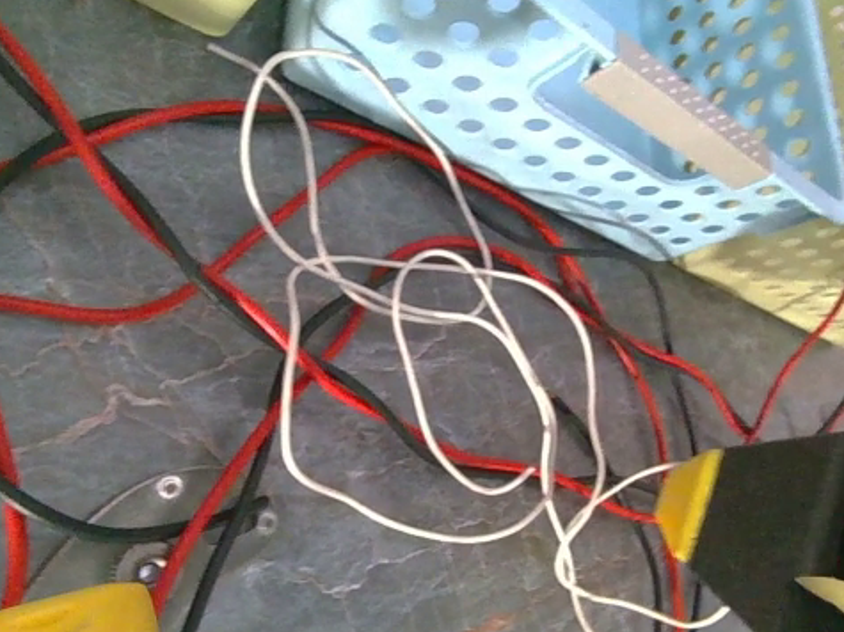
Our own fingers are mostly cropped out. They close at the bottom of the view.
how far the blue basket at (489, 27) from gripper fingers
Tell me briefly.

Around 149mm, I'd say.

